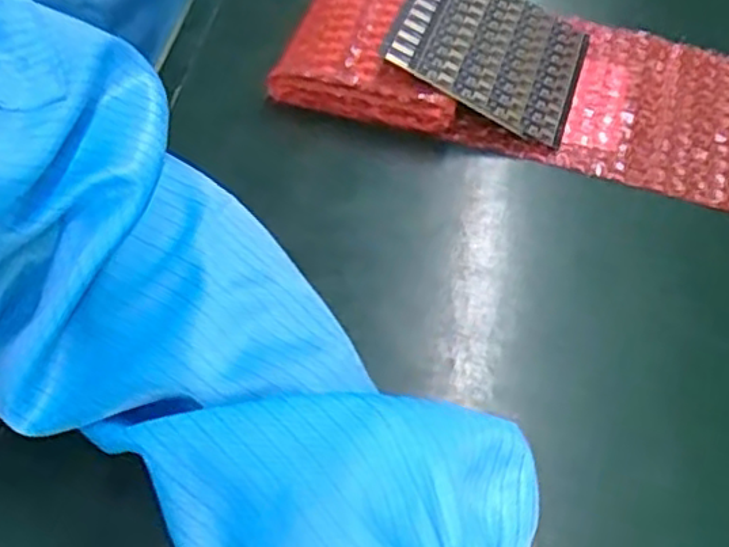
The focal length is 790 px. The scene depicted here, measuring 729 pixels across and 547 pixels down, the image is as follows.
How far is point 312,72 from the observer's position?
40.7 cm

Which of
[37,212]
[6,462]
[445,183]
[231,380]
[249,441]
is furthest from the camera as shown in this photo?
[445,183]

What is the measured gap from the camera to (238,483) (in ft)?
0.72

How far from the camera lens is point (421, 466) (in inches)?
8.63

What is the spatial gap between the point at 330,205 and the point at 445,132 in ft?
0.24

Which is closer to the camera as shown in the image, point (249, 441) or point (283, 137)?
point (249, 441)

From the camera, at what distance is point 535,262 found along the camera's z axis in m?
0.37

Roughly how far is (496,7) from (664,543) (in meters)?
0.30

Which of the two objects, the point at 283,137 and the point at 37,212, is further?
the point at 283,137

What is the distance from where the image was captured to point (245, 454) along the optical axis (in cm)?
22.1

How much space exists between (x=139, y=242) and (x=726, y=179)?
286 millimetres

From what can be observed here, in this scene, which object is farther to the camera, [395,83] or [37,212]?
[395,83]

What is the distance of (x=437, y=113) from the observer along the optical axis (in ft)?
1.30

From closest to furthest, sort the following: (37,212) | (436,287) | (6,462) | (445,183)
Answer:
(37,212) < (6,462) < (436,287) < (445,183)

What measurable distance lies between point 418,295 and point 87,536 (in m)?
0.16

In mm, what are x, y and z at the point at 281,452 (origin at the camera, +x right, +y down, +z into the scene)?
(-22, 49, 218)

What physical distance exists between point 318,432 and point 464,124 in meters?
0.23

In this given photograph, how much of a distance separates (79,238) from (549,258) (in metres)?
0.20

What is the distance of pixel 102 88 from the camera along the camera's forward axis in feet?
0.98

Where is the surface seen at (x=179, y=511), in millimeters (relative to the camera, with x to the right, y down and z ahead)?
(-52, 67, 229)

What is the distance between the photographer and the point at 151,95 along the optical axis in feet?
1.00

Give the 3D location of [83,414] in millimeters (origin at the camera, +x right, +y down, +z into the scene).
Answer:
(-94, 47, 271)

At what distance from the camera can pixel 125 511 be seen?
0.995 ft
